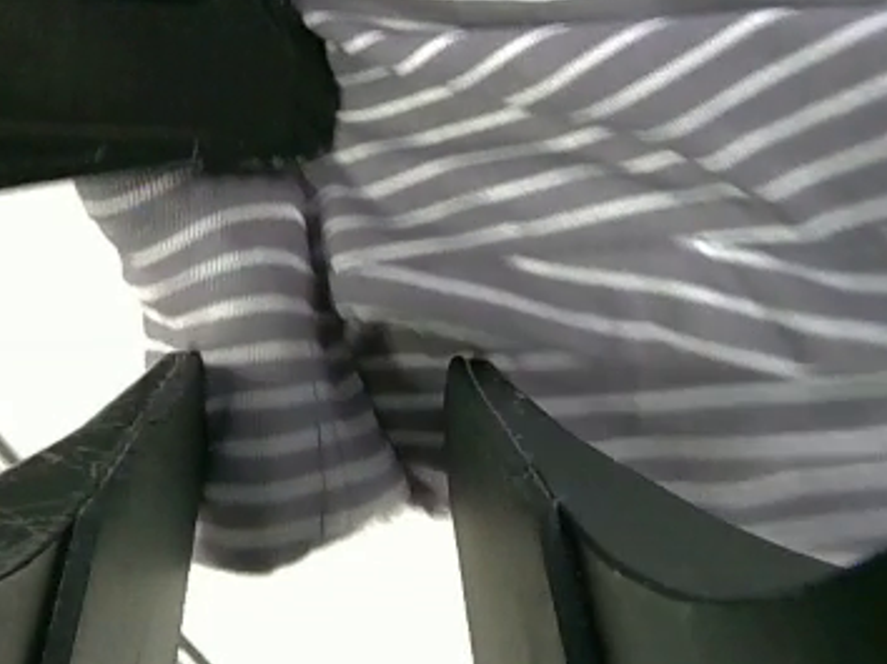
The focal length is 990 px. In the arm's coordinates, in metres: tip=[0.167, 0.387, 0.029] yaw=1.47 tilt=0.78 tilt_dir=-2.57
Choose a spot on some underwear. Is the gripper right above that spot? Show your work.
Underwear: at (281, 389)
Spot straight below the gripper: (357, 331)
Error right in the image ≈ -0.007 m
Error up in the image ≈ -0.008 m
Image right, in the arm's axes = (cos(yaw), sin(yaw)) = (cos(1.47), sin(1.47)) = (0.101, 0.995)
Image up, in the arm's axes = (-sin(yaw), cos(yaw)) = (-0.995, 0.101)
Move = error right · image right + error up · image up = -0.007 · (0.101, 0.995) + (-0.008) · (-0.995, 0.101) = (0.007, -0.008) m
Target = tip + move = (0.167, 0.387) + (0.007, -0.008) = (0.174, 0.379) m
Distance to move = √(0.007² + (-0.008)²) = 0.011 m
Lined up (within 0.02 m)? 0.011 < 0.02, so yes
